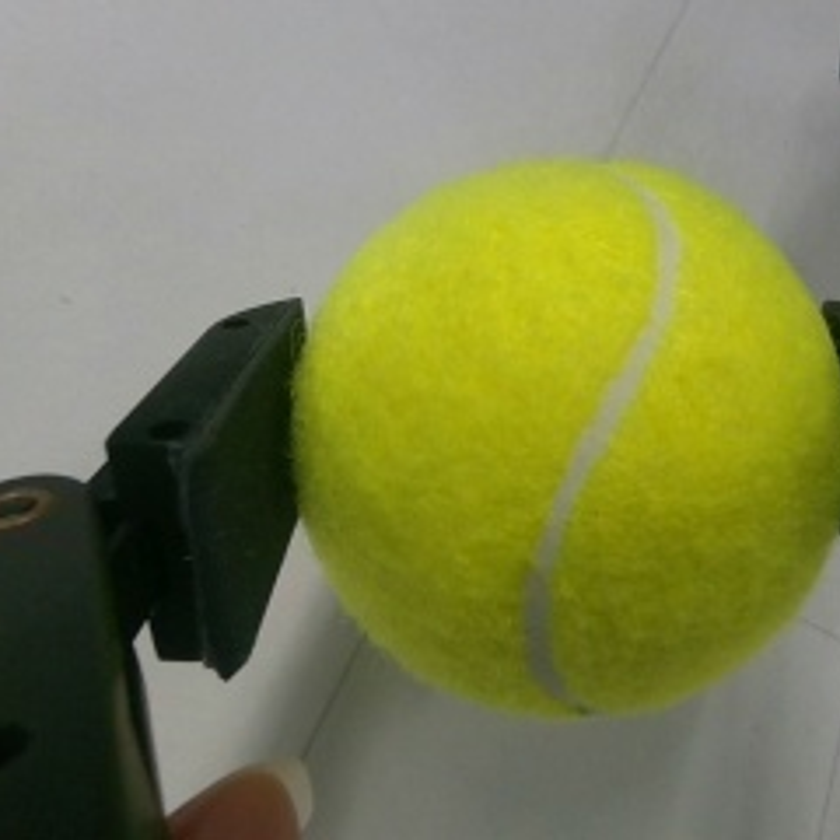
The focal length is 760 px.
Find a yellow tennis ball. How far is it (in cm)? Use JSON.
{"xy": [575, 446], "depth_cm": 7.8}
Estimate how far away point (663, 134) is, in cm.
20.3
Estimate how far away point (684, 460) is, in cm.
7.8
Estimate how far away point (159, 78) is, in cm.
17.5
